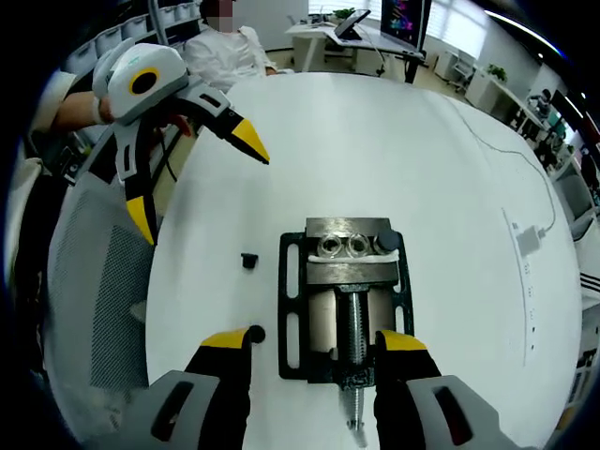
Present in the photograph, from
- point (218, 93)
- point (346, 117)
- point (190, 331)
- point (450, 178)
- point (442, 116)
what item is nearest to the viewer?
point (218, 93)

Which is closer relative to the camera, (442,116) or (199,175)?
(199,175)

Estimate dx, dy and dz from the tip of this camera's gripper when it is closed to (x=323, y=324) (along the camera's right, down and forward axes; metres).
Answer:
(0.009, 0.010, 0.031)

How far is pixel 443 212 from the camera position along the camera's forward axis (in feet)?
0.747

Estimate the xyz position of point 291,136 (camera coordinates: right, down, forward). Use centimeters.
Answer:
(-2.8, -16.3, 28.3)

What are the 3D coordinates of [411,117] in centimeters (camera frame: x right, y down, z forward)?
(21.3, -25.5, 31.7)

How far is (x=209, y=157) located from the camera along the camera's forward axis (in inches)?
10.74

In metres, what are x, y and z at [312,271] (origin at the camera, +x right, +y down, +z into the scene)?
(0.003, 0.025, 0.156)

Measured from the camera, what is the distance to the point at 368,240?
0.536 ft

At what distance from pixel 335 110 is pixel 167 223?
344 mm

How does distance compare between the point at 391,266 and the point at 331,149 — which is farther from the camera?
the point at 331,149

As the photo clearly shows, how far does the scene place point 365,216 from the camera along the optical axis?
0.225m

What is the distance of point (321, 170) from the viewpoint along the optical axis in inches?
9.95

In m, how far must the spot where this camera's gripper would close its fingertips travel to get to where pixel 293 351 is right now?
0.064

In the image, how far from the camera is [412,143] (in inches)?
11.05

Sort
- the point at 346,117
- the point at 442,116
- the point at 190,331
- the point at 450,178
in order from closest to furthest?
the point at 190,331
the point at 450,178
the point at 346,117
the point at 442,116

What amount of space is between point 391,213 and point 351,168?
0.083 metres

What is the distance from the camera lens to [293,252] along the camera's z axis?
20.6cm

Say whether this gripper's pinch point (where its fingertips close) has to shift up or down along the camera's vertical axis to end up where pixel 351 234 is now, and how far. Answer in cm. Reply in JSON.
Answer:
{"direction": "up", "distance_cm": 6.6}

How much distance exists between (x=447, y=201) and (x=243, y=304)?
0.299 metres

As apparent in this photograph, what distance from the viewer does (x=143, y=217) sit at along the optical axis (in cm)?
12.8

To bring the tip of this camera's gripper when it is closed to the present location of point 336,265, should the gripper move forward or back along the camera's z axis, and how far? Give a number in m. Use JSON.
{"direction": "forward", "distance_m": 0.031}

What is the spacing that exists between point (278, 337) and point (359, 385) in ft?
0.289

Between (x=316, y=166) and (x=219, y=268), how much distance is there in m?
0.178

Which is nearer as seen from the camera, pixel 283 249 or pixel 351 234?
pixel 351 234

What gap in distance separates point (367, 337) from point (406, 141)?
0.310 meters

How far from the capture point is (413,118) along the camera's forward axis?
0.317m
